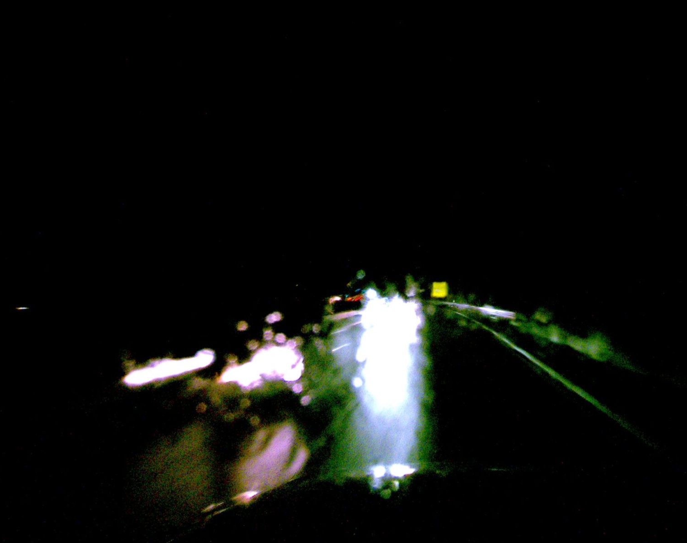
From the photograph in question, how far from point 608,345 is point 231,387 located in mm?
6566

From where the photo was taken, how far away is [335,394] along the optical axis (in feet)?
23.7

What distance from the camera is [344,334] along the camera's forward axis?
10370 millimetres

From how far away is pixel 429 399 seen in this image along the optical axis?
6.48 m

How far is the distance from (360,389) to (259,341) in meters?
1.84

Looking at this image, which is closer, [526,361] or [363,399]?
[363,399]

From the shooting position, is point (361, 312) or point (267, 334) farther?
point (361, 312)

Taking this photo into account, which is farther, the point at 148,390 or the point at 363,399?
the point at 148,390

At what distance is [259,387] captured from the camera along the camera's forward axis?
290 inches

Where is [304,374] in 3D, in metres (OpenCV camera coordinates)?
(-0.64, 1.69, 7.63)

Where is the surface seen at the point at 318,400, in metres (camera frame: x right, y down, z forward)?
(-0.40, 2.05, 7.32)

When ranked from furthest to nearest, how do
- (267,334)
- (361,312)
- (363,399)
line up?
(361,312) → (267,334) → (363,399)

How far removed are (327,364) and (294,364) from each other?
1.69m

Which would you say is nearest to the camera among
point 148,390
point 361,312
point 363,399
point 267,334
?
point 363,399

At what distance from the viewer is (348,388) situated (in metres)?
7.75

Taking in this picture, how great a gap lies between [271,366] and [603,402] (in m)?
5.05

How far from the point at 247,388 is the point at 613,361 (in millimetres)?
6236

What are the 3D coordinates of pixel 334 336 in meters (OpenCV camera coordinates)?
(-0.18, 1.35, 9.55)

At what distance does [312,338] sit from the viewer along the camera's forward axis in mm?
8388

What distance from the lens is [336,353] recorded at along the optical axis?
982 centimetres

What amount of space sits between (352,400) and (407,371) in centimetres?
287

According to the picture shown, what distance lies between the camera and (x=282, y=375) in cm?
735

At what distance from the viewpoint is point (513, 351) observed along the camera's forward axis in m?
11.4
